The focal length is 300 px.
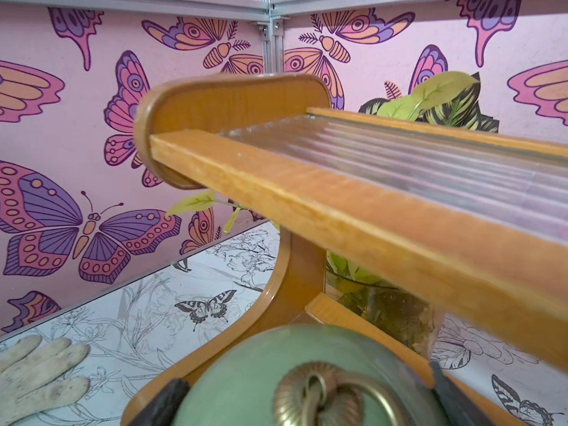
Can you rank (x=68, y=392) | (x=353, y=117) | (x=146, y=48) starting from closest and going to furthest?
(x=353, y=117) → (x=68, y=392) → (x=146, y=48)

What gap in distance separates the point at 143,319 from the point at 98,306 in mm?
84

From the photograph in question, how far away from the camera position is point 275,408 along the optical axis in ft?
0.243

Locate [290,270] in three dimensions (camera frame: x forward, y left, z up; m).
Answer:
(0.203, -0.005, -0.036)

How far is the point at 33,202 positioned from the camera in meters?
0.477

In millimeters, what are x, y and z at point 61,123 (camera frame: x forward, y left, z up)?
(473, 322, 121)

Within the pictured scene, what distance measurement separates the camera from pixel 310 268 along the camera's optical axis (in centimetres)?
21.8

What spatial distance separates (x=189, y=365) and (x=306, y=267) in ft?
0.304

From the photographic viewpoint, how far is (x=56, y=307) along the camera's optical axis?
539 mm

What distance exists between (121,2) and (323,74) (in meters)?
0.336

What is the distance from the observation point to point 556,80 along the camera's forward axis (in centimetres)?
33.9

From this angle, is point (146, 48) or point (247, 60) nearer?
point (146, 48)

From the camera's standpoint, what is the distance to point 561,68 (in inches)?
13.14

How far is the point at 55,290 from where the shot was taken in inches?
20.85

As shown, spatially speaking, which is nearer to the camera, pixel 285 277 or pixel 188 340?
pixel 285 277

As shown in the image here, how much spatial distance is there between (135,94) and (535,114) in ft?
1.933

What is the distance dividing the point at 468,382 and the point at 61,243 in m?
0.618

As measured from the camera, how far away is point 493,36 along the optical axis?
1.232 ft

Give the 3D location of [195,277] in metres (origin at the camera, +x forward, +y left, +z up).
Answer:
(0.527, 0.150, -0.105)

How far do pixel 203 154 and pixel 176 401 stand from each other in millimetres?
67

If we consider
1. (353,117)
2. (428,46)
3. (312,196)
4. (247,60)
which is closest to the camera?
(312,196)

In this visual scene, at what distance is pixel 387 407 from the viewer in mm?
69
